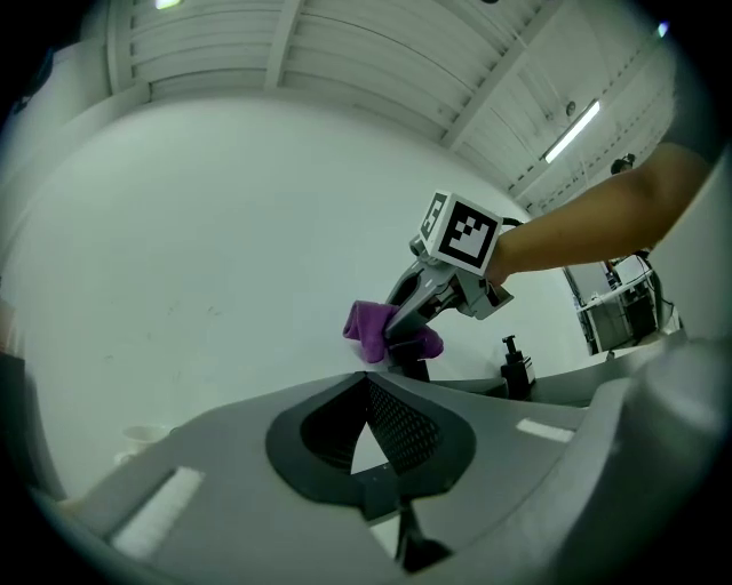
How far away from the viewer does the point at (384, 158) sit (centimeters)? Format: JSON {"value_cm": 64.3}
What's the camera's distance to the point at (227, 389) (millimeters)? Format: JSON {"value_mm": 174}
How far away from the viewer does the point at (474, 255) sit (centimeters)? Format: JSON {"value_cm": 15.4}
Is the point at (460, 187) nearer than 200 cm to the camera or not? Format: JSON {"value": true}
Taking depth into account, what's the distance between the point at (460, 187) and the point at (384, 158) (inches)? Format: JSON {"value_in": 20.7}
